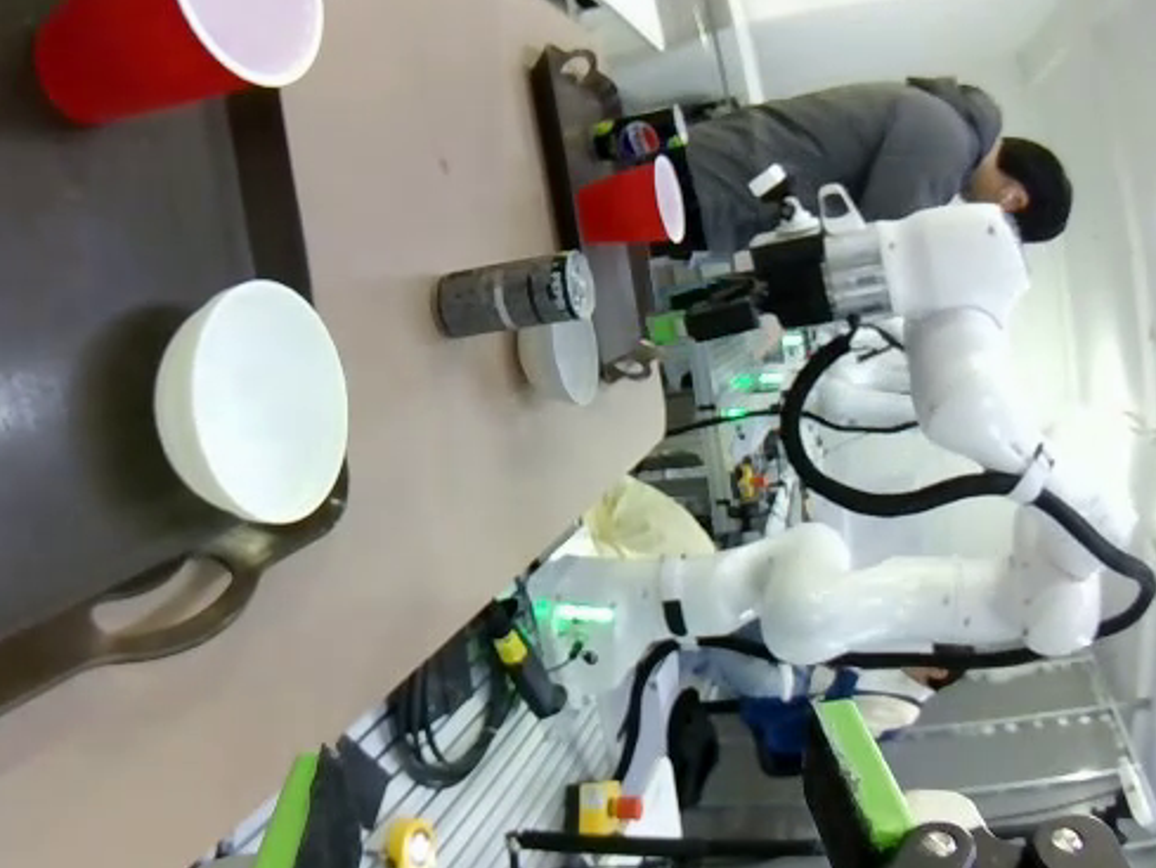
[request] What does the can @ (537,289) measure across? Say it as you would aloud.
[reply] five centimetres
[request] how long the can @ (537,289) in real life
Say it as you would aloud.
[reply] twelve centimetres
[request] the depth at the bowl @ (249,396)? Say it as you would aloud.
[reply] thirty-nine centimetres
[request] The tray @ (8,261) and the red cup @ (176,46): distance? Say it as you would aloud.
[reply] twelve centimetres
